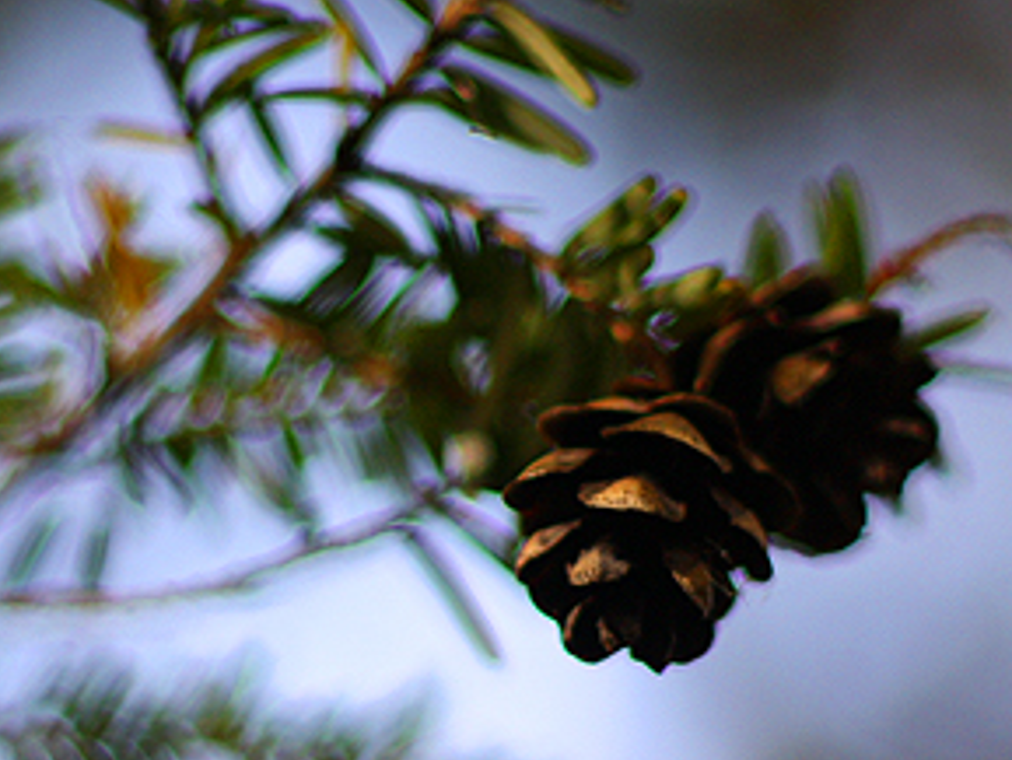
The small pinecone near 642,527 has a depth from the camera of 118mm.
